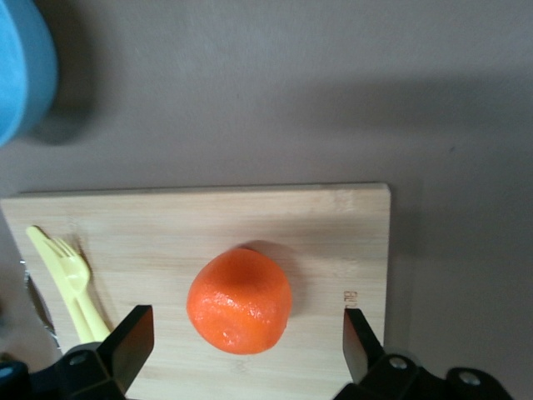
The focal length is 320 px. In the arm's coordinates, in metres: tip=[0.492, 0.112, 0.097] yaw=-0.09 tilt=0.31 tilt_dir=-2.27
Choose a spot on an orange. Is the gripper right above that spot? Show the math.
Orange: at (239, 300)
Going straight down, the gripper lands at: (277, 243)
Gap right in the image ≈ -0.016 m
Gap up in the image ≈ -0.014 m
Image right, in the arm's axes = (cos(yaw), sin(yaw)) = (cos(-0.09), sin(-0.09)) = (0.996, -0.090)
Image up, in the arm's axes = (-sin(yaw), cos(yaw)) = (0.090, 0.996)
Move = gap right · image right + gap up · image up = -0.016 · (0.996, -0.090) + (-0.014) · (0.090, 0.996) = (-0.017, -0.013) m
Goal = tip + move = (0.492, 0.112) + (-0.017, -0.013) = (0.475, 0.099) m
Length of the move = √((-0.017)² + (-0.013)²) = 0.021 m
Lined up (within 0.02 m)? 0.021 ≥ 0.02, so no
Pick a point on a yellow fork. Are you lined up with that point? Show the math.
Yellow fork: at (71, 275)
Going straight down, the gripper lands at: (277, 243)
Gap right in the image ≈ -0.188 m
Gap up in the image ≈ -0.043 m
Image right, in the arm's axes = (cos(yaw), sin(yaw)) = (cos(-0.09), sin(-0.09)) = (0.996, -0.090)
Image up, in the arm's axes = (-sin(yaw), cos(yaw)) = (0.090, 0.996)
Move = gap right · image right + gap up · image up = -0.188 · (0.996, -0.090) + (-0.043) · (0.090, 0.996) = (-0.191, -0.026) m
Goal = tip + move = (0.492, 0.112) + (-0.191, -0.026) = (0.301, 0.086) m
Length of the move = √((-0.191)² + (-0.026)²) = 0.193 m
Lined up (within 0.02 m)? 0.193 ≥ 0.02, so no
